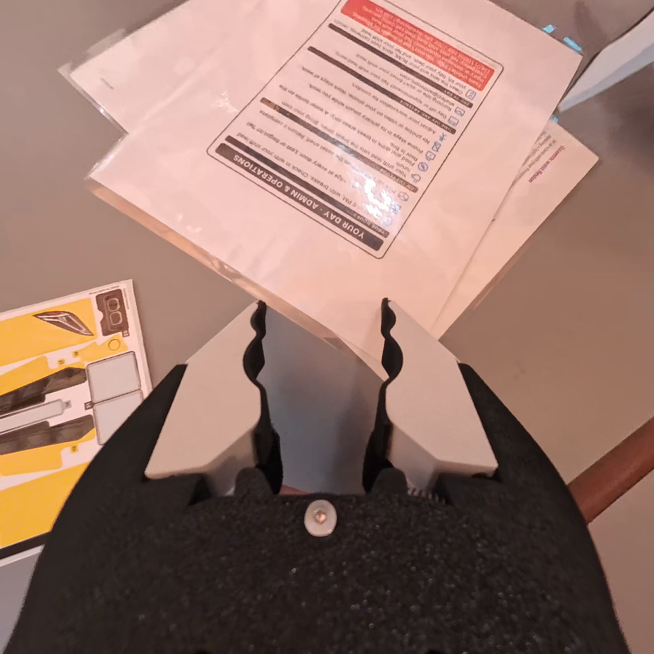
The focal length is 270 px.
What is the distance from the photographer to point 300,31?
0.194 meters

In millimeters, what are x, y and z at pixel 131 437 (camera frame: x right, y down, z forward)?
(-48, 27, 68)

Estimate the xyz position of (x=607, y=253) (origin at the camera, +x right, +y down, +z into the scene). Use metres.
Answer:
(0.180, -0.047, 0.176)

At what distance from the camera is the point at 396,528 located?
48 millimetres

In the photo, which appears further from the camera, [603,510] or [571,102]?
[571,102]

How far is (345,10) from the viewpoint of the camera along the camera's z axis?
0.659 feet

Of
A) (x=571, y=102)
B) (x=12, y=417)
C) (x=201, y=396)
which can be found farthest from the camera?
(x=571, y=102)

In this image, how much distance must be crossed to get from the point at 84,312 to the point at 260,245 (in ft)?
0.331

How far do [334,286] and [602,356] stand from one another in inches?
6.44

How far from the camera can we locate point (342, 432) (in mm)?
145

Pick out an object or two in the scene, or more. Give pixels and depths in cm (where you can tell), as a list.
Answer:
- yellow cut-out card [60,407]: 13.8 cm
- clear plastic sleeve [318,170]

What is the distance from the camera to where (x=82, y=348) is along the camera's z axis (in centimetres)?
14.4

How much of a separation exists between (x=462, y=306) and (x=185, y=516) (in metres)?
0.162

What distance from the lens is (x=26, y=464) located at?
0.434 ft

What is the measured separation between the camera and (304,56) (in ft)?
0.625

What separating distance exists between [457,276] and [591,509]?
14.2cm

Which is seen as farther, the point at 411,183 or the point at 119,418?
the point at 411,183

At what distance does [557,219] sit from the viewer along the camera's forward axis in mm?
178
